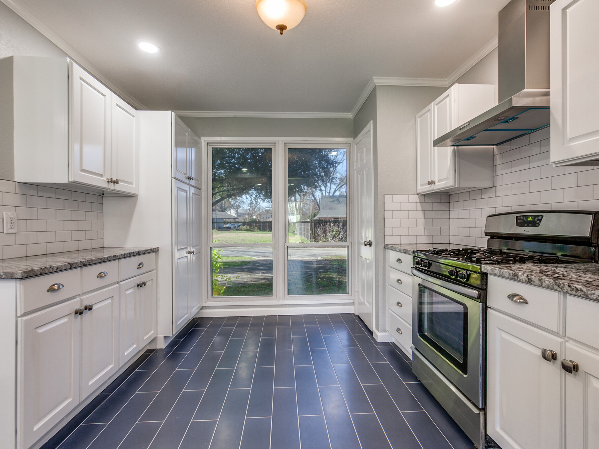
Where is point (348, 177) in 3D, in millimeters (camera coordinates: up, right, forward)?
(624, 651, 3853)

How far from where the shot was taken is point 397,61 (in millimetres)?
2556

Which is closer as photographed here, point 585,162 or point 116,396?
point 585,162

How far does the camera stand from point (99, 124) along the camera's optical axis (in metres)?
2.20

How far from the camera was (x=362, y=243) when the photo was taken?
3380mm

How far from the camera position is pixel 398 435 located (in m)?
1.56

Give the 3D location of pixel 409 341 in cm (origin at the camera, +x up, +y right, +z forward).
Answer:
(-93, 88, 232)

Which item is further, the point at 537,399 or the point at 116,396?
the point at 116,396

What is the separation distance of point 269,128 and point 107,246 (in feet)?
7.35

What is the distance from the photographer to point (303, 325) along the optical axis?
10.9ft

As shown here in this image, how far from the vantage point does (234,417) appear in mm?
1733

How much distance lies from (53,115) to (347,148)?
116 inches

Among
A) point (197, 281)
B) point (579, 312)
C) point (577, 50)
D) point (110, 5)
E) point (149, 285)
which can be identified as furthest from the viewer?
point (197, 281)

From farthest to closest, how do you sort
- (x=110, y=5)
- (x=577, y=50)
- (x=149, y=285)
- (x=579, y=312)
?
(x=149, y=285), (x=110, y=5), (x=577, y=50), (x=579, y=312)

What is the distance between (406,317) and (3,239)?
2.77 metres

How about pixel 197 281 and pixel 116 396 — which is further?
pixel 197 281

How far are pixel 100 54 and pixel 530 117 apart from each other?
318 centimetres

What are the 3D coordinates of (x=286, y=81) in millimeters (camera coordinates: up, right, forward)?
(1412, -127, 2898)

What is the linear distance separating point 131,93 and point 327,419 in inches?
139

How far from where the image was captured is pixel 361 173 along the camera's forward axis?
3.42 m

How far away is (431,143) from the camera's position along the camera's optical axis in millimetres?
2547

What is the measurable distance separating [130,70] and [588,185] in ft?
11.6

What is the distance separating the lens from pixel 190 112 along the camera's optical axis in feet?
12.1
